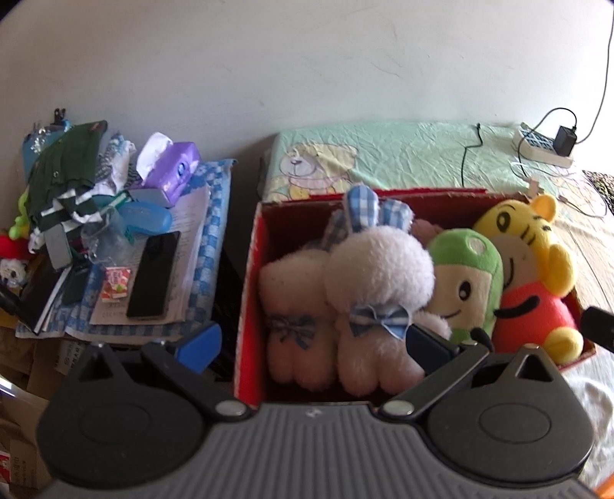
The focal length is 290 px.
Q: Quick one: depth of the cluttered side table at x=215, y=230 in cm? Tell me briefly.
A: Looks like 45.7 centimeters.
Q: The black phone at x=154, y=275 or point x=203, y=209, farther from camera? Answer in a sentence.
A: The more distant is point x=203, y=209.
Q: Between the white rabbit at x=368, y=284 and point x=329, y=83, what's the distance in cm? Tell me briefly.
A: Roughly 52.6 centimeters.
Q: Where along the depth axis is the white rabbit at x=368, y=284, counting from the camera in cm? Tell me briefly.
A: Close to 17.4 centimeters.
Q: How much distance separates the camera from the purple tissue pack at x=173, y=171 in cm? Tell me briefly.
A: 49.1 centimeters from the camera.
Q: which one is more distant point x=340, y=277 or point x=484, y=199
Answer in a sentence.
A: Point x=484, y=199 sits farther back.
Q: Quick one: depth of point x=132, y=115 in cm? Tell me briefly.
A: Somewhere near 53.2 centimeters.
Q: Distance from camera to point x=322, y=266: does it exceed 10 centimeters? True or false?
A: True
